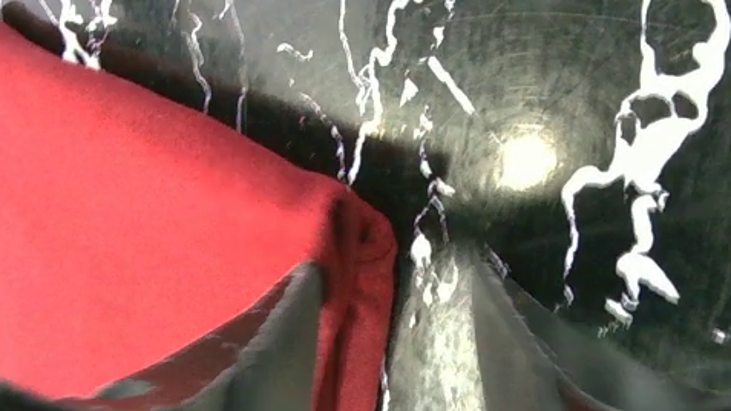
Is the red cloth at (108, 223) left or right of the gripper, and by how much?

About 97 mm to the left.

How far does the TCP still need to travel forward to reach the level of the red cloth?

43 mm ahead.

